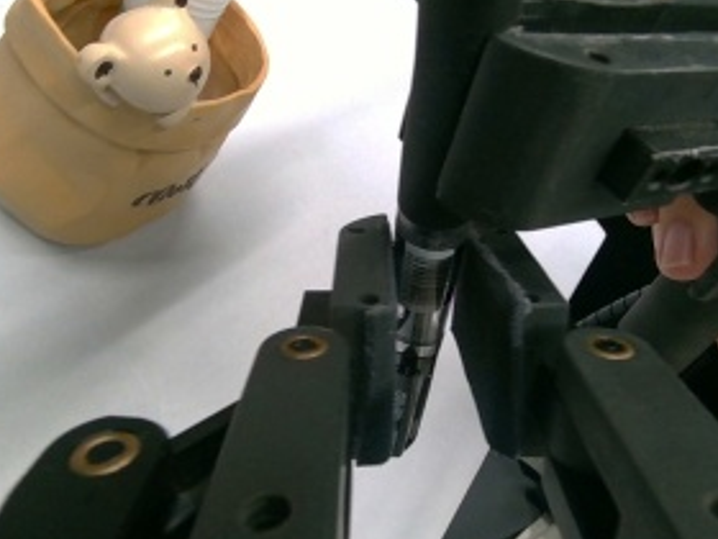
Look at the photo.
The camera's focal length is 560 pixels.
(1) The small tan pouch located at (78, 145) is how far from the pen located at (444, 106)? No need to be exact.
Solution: Around 0.13m, point to point.
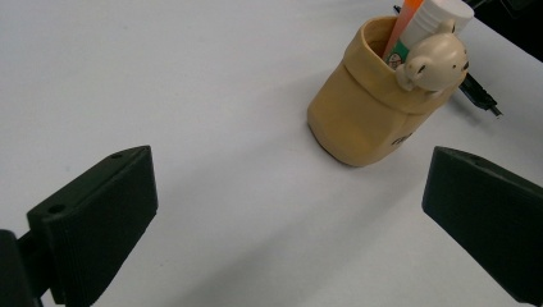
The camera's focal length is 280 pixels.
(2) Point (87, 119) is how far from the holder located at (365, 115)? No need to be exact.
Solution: Around 0.18m, point to point.
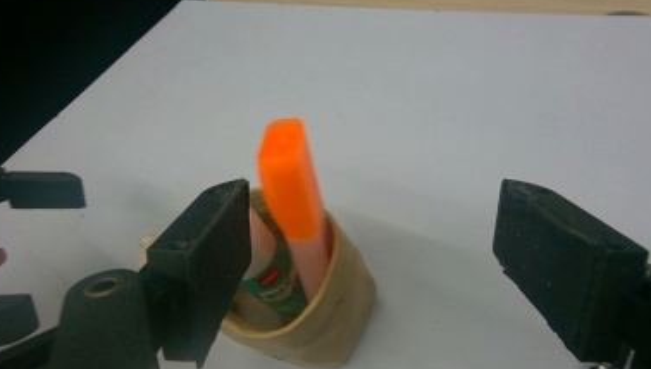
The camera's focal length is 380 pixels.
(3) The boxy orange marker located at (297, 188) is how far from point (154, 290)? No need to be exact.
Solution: Around 0.06m, point to point.
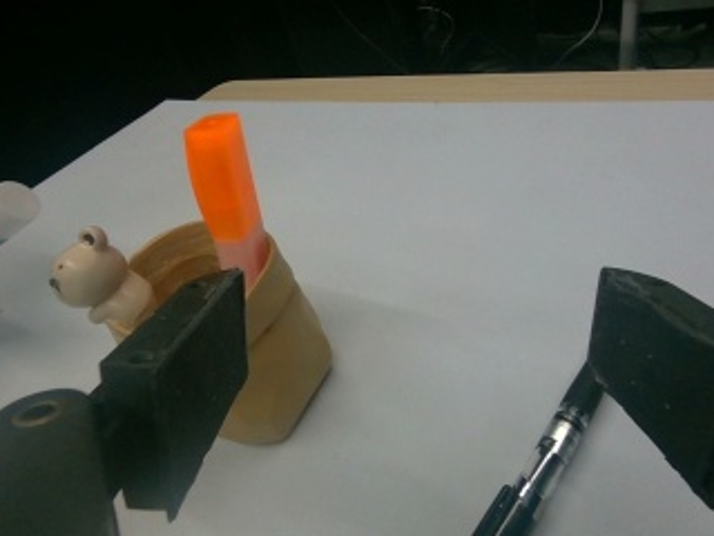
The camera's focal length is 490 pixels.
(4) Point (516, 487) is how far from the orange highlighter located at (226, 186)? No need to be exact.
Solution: Around 0.14m, point to point.
